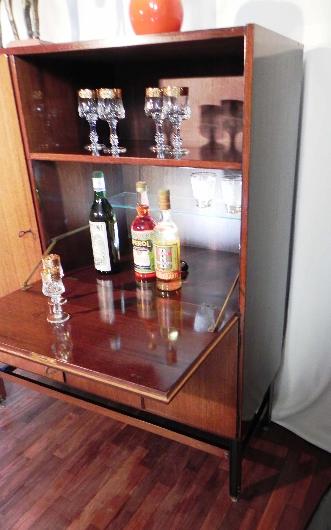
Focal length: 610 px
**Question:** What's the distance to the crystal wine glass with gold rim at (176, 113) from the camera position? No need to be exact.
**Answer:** 5 feet, roughly.

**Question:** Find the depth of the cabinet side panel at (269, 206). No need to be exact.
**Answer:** 5 feet or so.

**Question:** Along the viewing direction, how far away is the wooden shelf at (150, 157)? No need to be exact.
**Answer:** 5 feet or so.

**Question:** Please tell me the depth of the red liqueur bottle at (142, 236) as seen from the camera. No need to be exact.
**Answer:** Close to 6 feet.

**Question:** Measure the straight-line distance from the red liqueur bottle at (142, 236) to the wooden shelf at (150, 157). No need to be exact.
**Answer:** Roughly 1 foot in a straight line.

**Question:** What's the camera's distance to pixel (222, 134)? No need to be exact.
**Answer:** The camera is 6 feet from pixel (222, 134).

